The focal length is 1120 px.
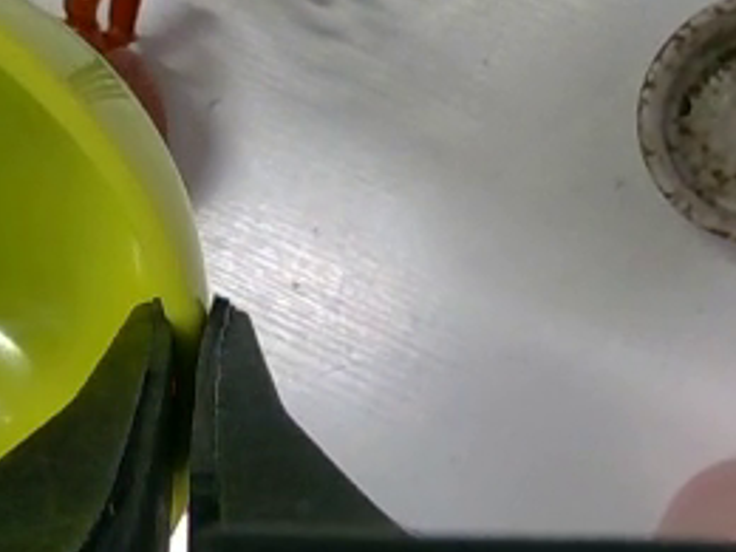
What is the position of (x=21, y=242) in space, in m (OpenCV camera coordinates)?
(-0.057, -0.005, 0.178)

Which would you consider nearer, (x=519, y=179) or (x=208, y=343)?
(x=208, y=343)

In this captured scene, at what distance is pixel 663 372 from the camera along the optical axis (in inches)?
14.70

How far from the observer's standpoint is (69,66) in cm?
12.9

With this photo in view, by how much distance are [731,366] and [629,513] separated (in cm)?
5.8

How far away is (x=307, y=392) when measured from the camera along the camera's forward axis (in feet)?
1.330

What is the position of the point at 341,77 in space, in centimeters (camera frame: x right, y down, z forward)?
(-1.0, -7.1, 39.4)

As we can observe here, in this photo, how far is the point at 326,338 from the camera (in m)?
0.402

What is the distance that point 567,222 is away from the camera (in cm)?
37.7

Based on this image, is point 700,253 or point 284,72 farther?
point 284,72

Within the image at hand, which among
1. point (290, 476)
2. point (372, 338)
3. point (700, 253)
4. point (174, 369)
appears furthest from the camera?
point (372, 338)

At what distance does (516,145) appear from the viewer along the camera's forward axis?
0.380 m

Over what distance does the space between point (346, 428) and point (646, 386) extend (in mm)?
103

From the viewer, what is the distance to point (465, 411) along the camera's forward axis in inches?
15.40

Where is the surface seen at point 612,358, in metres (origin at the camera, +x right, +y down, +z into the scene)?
(0.078, 0.026, 0.377)

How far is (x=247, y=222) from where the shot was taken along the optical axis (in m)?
0.407

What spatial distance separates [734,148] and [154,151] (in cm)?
25.9

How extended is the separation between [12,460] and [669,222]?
1.007ft

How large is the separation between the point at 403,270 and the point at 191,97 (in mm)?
102

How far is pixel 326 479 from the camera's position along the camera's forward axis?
0.089 m

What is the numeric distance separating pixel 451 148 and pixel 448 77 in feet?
0.080

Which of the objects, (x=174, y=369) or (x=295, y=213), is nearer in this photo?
(x=174, y=369)

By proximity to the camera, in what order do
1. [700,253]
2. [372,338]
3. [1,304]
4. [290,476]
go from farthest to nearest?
[372,338]
[700,253]
[1,304]
[290,476]
